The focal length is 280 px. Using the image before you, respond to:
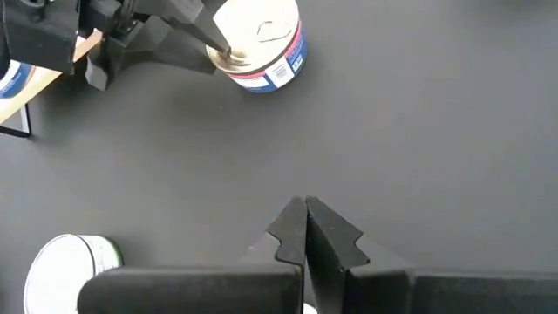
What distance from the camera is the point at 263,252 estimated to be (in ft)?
0.207

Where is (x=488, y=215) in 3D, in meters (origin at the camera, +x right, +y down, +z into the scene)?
(0.135, 0.037, 0.182)

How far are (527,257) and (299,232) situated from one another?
0.179 meters

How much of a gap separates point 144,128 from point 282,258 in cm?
30.0

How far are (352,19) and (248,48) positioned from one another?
0.330 ft

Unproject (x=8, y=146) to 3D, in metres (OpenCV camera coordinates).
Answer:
(-0.387, -0.018, 0.399)

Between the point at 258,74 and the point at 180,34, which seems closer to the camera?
the point at 258,74

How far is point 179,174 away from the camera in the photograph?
0.917 ft

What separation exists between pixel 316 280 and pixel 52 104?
45.9 cm

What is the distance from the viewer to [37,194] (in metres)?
0.350

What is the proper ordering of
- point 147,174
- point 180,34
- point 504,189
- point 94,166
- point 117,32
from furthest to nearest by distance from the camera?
1. point 94,166
2. point 147,174
3. point 180,34
4. point 117,32
5. point 504,189

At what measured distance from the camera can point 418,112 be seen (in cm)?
21.5

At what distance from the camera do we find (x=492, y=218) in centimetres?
18.1

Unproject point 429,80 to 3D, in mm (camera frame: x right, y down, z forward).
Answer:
(115, -60, 218)

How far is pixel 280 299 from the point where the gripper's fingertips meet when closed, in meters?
0.076

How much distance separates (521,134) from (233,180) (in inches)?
8.60

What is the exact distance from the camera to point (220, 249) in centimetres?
24.3

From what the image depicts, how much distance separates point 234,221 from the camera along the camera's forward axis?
0.805 ft

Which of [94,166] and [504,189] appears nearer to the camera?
[504,189]

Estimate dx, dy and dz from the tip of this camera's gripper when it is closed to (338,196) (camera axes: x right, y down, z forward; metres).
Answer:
(0.034, 0.011, 0.111)

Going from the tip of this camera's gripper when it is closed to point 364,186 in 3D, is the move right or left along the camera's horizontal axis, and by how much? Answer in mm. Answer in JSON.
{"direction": "right", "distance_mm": 53}

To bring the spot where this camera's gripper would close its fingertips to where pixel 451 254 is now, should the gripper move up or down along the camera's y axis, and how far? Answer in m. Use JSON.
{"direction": "down", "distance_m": 0.044}

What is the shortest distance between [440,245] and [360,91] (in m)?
0.130

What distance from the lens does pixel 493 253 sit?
17.6 centimetres

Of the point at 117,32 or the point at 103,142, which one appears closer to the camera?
the point at 117,32

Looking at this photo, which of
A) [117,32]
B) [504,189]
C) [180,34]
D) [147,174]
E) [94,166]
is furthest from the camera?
[94,166]

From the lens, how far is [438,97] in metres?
0.213
